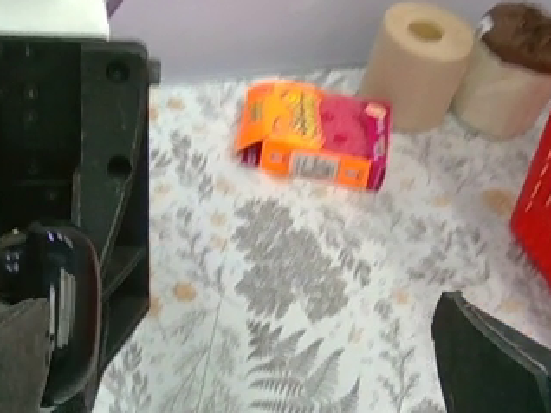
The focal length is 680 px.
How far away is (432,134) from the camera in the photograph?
814 millimetres

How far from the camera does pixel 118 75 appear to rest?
0.756 feet

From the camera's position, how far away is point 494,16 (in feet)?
2.534

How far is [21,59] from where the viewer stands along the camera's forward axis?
0.762 ft

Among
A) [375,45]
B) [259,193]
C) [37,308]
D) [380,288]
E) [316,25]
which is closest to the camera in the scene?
[37,308]

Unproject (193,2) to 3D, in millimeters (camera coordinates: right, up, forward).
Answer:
(-97, 240, 804)

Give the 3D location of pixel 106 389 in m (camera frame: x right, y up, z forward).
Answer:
(-0.140, -0.151, 0.553)

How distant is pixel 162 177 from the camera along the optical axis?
0.716m

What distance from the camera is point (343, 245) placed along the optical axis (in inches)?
27.02

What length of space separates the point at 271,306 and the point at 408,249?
0.160 m

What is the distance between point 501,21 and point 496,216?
0.215 meters

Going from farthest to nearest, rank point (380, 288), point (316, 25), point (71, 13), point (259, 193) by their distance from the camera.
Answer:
point (316, 25) → point (259, 193) → point (380, 288) → point (71, 13)

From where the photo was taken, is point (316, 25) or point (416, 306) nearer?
point (416, 306)

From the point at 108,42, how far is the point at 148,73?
0.059 ft

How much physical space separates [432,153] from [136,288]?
1.937 feet

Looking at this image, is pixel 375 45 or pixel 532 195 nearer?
pixel 532 195

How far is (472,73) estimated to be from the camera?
2.561 feet

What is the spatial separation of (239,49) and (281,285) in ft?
1.186

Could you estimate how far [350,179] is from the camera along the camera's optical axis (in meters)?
0.730

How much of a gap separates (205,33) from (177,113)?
0.406ft

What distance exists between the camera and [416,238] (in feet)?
2.309

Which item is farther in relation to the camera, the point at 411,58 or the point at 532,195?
the point at 411,58

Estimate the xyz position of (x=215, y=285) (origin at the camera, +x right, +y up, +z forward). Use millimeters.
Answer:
(-56, -74, 635)
